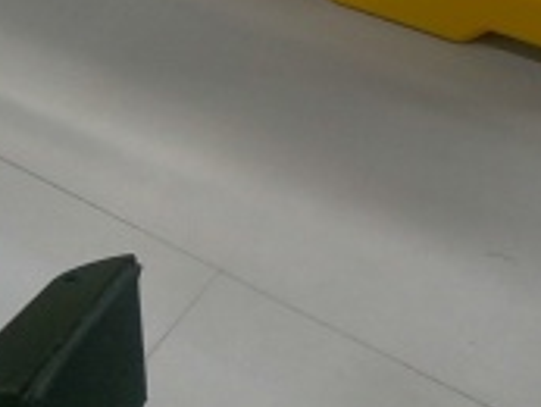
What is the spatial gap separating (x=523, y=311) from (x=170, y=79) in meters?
0.127

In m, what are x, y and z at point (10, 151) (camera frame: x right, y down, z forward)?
(-0.073, -0.014, 0.200)

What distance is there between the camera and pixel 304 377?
14.7cm

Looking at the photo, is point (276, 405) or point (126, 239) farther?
point (126, 239)

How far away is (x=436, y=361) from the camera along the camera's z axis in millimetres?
147

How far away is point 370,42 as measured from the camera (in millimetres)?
226

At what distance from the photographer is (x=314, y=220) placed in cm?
17.7

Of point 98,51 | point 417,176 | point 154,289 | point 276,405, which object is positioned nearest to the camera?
point 276,405

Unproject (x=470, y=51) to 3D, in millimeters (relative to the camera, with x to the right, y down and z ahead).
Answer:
(65, -48, 220)

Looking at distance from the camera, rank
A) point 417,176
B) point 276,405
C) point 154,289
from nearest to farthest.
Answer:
point 276,405 → point 154,289 → point 417,176

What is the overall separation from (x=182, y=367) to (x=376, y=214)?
64 mm

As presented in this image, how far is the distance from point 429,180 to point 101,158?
0.301 ft

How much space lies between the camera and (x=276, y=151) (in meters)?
0.194

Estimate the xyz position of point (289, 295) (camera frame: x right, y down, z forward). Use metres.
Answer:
(0.005, 0.022, 0.162)

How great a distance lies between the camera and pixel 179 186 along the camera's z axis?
0.616 ft

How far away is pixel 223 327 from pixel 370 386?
37 millimetres

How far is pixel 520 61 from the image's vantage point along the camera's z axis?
0.708ft

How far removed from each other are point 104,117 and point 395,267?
0.325 ft

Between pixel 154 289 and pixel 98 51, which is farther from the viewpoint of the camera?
pixel 98 51

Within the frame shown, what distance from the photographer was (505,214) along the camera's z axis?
0.574 feet

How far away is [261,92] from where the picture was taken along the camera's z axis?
0.696 ft

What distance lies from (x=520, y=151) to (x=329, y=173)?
0.179ft
